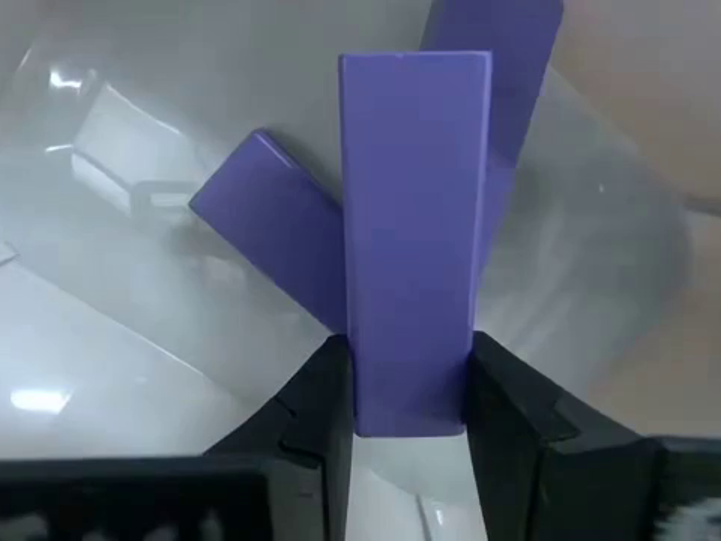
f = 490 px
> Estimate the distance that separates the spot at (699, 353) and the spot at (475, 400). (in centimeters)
approximately 10.5 cm
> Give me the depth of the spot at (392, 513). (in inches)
approximately 6.5 in
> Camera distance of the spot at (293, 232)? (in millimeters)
approximately 117 mm
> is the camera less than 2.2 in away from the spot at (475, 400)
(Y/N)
N
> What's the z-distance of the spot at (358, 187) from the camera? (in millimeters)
approximately 83 mm
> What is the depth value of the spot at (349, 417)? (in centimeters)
approximately 8.4 cm
